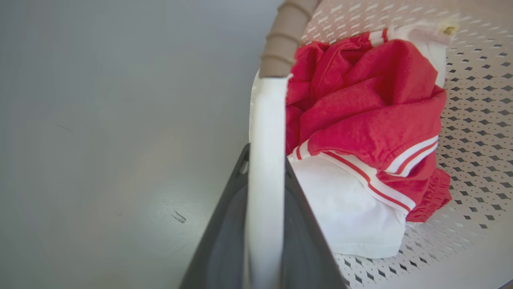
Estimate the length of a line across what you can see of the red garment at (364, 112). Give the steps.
True span ≈ 11.9 cm
Endpoints: (361, 34), (369, 192)
Apparent span = sqrt((369 - 361)^2 + (192 - 34)^2) = 158 px
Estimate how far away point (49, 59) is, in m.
0.183
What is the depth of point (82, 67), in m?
0.183
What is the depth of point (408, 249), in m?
0.167
